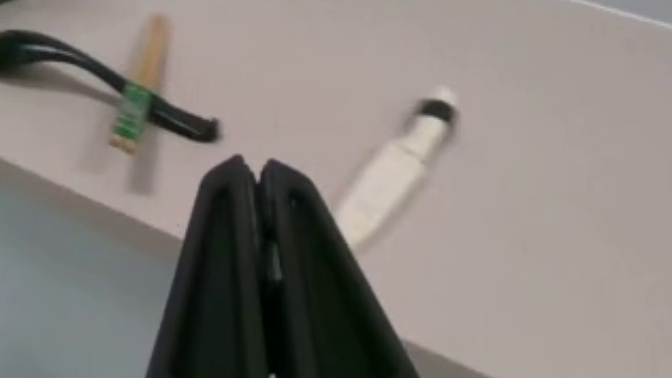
Question: Depth ordering question: point 24,73 in front of point 651,112 relative to the camera? Reply YES or NO.
Answer: YES

Question: Tell me the distance from the viewpoint to point 54,357. Round it.
Answer: 44 cm

Question: Give me the depth of point 161,80. Round it.
Answer: 43 cm

Question: distance from camera to point 41,216? Round it.
Answer: 37 cm

Question: Camera-to-point 67,97 range? Round it.
Answer: 39 cm

